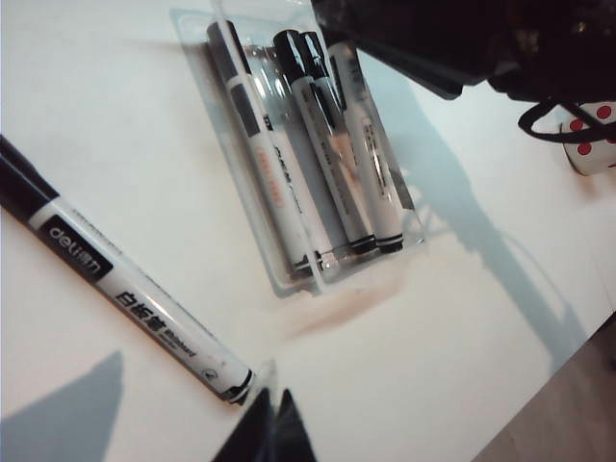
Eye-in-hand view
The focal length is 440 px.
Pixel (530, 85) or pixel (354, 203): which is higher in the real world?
Pixel (530, 85) is higher.
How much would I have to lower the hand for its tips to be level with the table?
The drop is 10.2 cm.
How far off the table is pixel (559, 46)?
It's 13.7 cm up.
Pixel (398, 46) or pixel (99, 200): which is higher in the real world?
Pixel (398, 46) is higher.
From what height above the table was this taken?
The camera is at 18.7 cm.
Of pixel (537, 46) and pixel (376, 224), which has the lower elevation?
It's pixel (376, 224).
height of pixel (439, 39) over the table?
It's 9.9 cm up.
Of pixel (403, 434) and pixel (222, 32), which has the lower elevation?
It's pixel (403, 434).
